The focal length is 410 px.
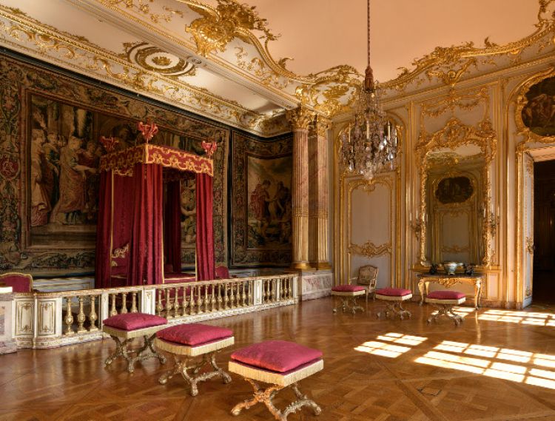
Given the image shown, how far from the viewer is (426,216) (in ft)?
28.6

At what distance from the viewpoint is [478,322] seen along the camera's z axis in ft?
20.8

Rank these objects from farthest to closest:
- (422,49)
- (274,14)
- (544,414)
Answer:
(422,49) → (274,14) → (544,414)

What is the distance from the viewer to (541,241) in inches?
582

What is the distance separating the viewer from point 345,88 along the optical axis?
8.95 meters

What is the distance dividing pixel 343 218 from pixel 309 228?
37.2 inches

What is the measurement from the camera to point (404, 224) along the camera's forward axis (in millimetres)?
9016

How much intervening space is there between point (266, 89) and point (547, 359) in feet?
22.0

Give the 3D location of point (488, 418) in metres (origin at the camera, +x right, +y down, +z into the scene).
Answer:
(1.47, 1.45, 2.84)

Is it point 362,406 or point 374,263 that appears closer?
point 362,406

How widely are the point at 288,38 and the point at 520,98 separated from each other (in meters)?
4.53

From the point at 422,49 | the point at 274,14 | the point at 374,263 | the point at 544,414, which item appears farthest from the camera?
the point at 374,263

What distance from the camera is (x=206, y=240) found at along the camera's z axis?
284 inches

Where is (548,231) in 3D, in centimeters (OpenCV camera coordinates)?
(974, 77, 1461)

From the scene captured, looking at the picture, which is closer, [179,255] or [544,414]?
[544,414]

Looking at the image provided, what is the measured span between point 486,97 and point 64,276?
852 cm

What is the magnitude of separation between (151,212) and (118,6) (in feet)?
9.69

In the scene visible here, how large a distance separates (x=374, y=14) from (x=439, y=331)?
15.4ft

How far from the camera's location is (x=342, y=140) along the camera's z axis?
5.80 m

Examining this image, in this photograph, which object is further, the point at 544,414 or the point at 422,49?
the point at 422,49

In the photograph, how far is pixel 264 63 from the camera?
7676 mm

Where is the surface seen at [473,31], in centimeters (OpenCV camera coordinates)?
(320, -291, 662)

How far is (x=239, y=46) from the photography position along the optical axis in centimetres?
700
